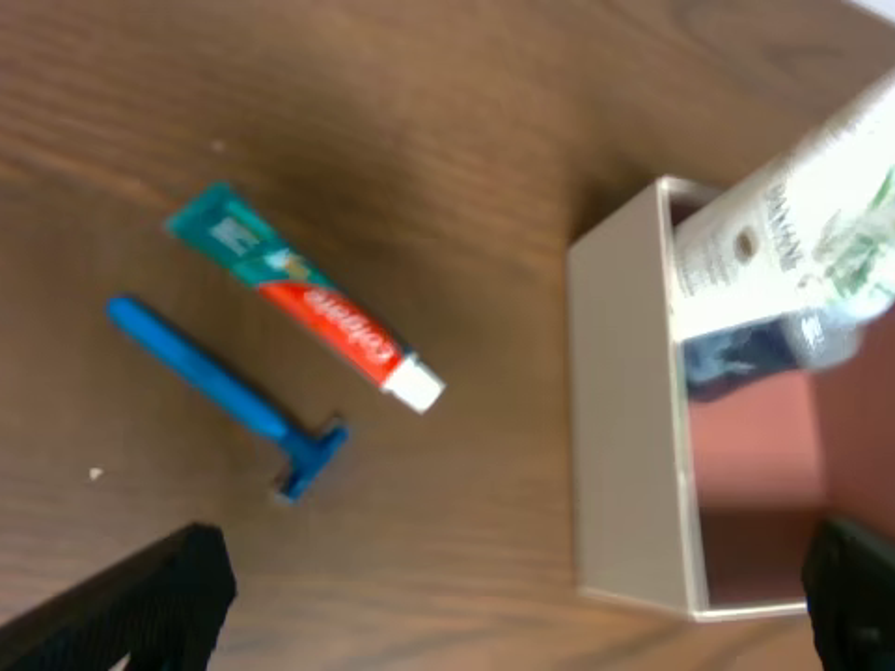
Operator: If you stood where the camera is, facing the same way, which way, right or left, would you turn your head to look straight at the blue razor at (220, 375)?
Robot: left
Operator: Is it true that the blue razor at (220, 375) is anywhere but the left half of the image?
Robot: no
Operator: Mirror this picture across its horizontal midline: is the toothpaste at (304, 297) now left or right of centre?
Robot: left
